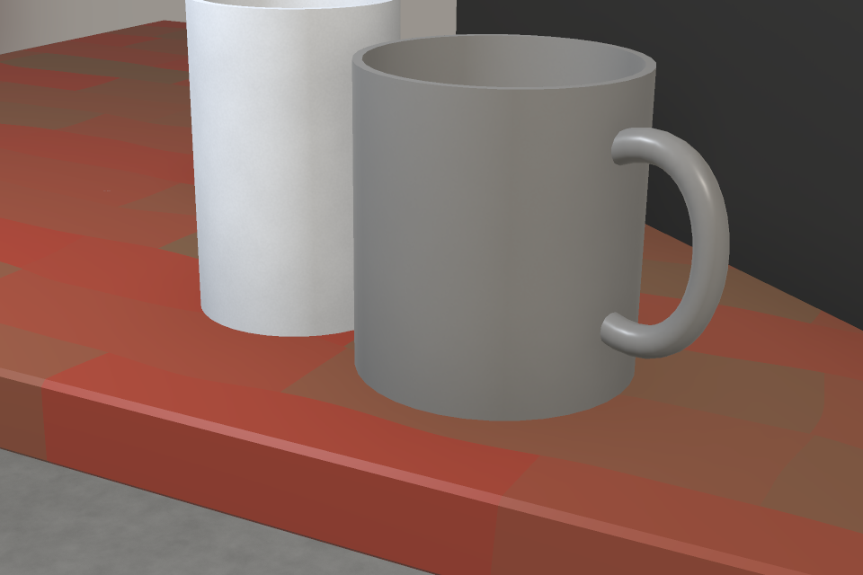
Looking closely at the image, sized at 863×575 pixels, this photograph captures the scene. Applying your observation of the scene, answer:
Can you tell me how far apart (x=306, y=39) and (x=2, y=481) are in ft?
6.746

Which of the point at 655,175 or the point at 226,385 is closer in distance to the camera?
the point at 226,385

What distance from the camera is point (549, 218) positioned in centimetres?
37.0

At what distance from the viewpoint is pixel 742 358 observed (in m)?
0.437

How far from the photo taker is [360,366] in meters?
0.417

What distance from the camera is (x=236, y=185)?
1.428ft

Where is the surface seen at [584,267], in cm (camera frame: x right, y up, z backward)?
(4.4, 0.6, -38.0)

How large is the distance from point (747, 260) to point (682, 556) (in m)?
0.213

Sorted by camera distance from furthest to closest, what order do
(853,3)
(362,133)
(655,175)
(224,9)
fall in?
(655,175) → (853,3) → (224,9) → (362,133)

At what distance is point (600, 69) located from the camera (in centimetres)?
42.7

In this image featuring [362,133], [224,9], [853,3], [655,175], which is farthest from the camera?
[655,175]

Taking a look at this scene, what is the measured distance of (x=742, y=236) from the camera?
0.515 m

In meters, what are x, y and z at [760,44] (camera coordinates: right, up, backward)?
(0.122, 0.091, -0.490)

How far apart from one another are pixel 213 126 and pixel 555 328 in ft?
0.447

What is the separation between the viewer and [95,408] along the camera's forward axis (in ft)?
1.327

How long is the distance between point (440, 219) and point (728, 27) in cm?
19.2

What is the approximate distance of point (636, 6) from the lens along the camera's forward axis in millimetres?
560

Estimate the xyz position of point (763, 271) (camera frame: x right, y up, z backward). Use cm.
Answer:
(12.8, 0.6, -50.6)

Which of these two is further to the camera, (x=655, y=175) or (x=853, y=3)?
(x=655, y=175)

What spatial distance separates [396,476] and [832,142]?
0.685 ft

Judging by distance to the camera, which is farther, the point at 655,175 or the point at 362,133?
the point at 655,175

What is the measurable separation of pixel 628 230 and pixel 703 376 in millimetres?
63

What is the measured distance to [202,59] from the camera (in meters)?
0.430
